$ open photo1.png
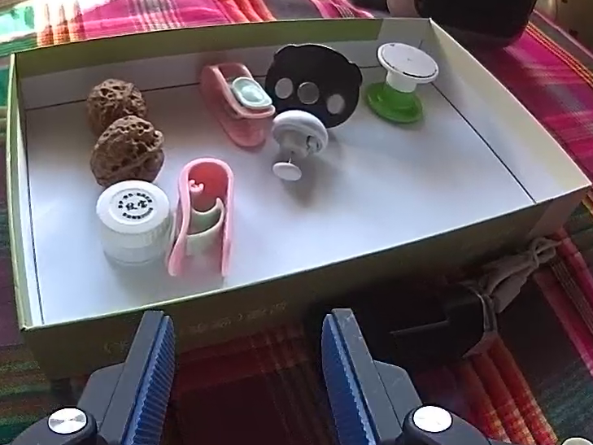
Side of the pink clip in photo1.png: left.
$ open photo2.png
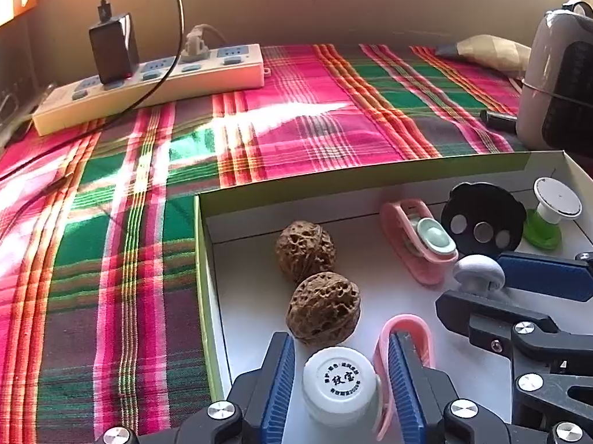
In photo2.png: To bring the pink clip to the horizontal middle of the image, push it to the left.
